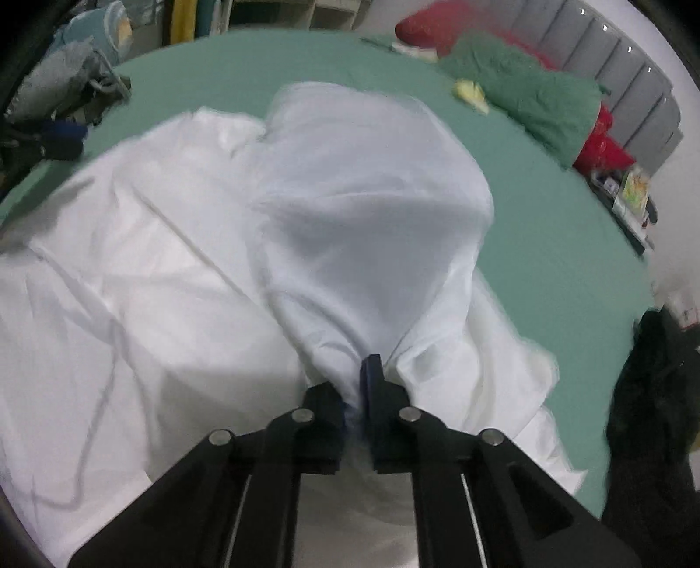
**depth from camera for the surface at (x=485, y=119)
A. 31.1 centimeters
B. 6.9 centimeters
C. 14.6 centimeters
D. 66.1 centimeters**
A

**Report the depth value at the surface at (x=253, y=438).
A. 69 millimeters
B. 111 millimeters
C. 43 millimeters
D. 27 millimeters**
A

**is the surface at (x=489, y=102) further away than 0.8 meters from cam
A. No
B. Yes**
A

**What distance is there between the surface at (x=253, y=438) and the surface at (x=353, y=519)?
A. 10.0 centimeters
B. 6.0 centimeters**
B

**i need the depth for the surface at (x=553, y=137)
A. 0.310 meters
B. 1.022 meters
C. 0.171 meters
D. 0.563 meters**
D

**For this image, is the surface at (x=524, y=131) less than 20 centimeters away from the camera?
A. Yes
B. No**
B

